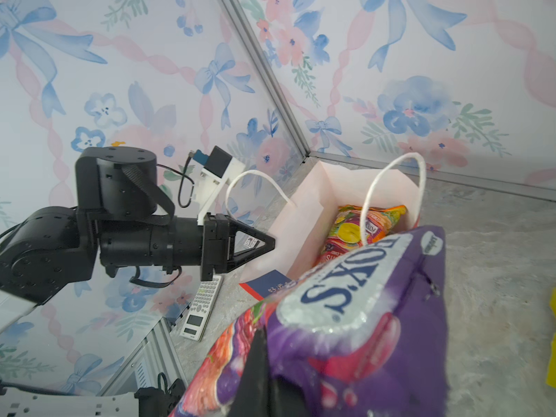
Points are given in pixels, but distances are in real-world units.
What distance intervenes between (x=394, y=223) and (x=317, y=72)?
0.455 metres

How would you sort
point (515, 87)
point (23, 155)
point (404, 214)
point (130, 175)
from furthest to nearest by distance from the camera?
point (23, 155), point (515, 87), point (404, 214), point (130, 175)

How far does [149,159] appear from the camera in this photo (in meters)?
0.235

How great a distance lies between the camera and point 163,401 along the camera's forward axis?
0.436 metres

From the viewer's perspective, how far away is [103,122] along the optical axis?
504 millimetres

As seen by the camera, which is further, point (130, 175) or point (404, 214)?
point (404, 214)

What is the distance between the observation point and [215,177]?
0.938 ft

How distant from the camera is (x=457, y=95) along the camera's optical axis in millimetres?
443

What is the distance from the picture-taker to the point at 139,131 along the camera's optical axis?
55.4 centimetres

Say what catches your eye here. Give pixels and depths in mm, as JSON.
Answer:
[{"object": "white calculator", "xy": [200, 307], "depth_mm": 656}]

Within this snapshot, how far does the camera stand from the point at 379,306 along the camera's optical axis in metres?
0.072

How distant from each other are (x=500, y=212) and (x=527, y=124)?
145 millimetres

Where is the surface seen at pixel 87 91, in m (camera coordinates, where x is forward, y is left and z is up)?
(0.473, 0.399, 0.230)

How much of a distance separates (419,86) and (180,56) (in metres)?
0.551

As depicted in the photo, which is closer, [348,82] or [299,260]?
[299,260]

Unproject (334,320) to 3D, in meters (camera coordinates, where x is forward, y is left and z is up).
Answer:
(0.071, -0.017, -0.032)

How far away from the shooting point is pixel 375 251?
0.094 metres

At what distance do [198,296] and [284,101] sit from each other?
63.6 centimetres
